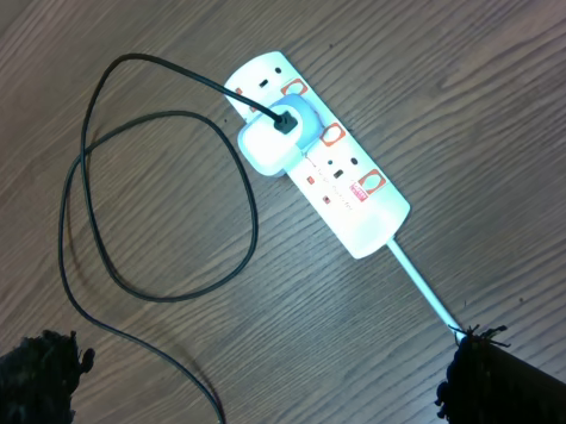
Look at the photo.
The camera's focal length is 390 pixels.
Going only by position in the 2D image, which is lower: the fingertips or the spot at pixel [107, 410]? The spot at pixel [107, 410].
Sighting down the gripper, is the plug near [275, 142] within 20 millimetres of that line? Yep.
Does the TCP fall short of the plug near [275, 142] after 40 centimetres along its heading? Nope.
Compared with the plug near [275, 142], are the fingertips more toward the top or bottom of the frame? Bottom.
